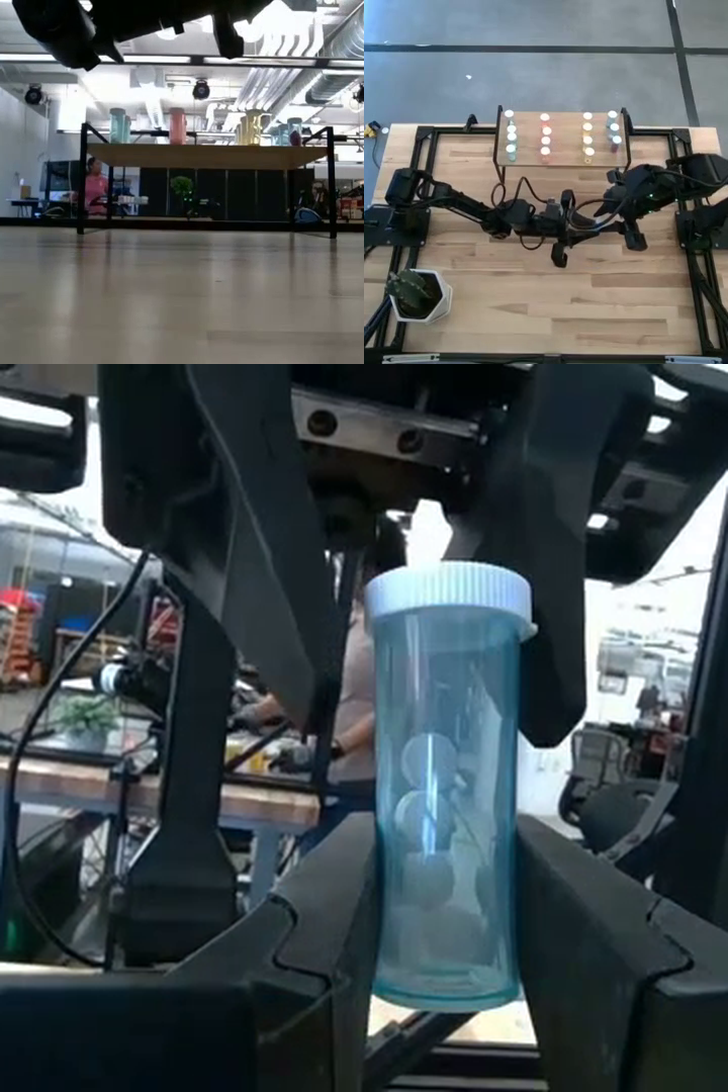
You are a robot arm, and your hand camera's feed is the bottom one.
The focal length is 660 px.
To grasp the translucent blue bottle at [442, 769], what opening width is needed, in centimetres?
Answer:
2.1 cm
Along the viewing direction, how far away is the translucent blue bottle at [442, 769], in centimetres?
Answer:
9.7 cm
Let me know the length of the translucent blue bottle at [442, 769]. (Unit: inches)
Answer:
2.6 in
